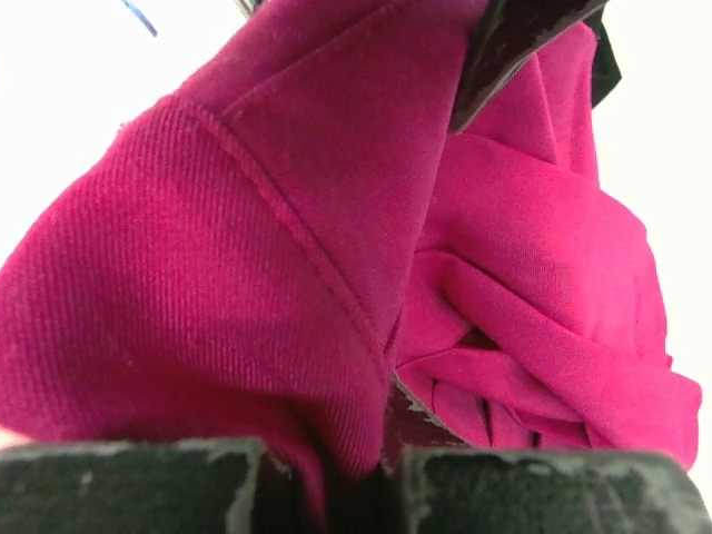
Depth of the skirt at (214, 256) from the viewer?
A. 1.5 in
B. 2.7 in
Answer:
B
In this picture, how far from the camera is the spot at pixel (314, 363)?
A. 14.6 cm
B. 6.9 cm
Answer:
B
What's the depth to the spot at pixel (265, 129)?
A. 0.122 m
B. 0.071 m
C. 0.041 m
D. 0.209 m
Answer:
B
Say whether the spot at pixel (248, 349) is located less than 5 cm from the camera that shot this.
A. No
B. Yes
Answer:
A
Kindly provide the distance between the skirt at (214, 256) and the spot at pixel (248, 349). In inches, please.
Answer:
0.6 in.
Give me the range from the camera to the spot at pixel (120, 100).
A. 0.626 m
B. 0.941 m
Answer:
A
